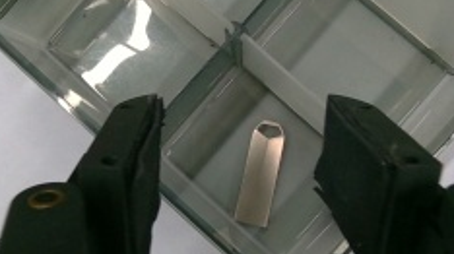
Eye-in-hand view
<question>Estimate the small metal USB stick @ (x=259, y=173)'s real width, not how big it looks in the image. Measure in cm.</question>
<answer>1.1 centimeters.</answer>
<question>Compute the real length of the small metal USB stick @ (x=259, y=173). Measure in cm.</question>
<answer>3.8 centimeters.</answer>
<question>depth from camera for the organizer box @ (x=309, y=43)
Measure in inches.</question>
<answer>6.2 inches.</answer>
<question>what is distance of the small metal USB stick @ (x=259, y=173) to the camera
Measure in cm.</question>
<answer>15.6 centimeters.</answer>
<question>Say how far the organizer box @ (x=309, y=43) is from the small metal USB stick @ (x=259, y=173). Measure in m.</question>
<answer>0.052 meters.</answer>
